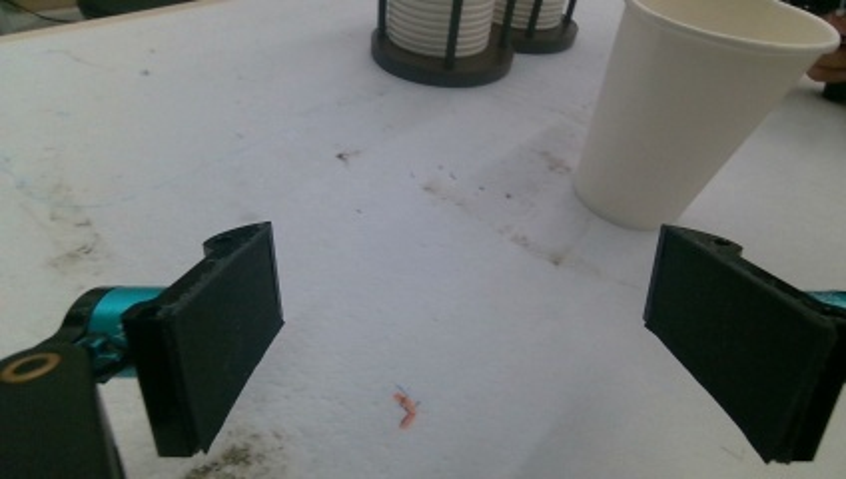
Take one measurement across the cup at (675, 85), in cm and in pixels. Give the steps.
True size: about 6.7 cm
Edge pixels: (616, 31), (739, 144)
Size in the image = sqrt((739 - 616)^2 + (144 - 31)^2) = 167 px
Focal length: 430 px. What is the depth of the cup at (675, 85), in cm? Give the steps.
Distance from the camera = focal length * true size / size in the image = 430 * 6.7 / 167 = 17.3 cm
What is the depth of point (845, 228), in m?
0.224
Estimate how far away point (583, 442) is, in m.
0.132
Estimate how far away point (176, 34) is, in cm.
31.9
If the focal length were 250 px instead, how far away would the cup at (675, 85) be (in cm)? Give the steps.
Distance from the camera = focal length * true size / size in the image = 250 * 6.7 / 167 = 10.0 cm
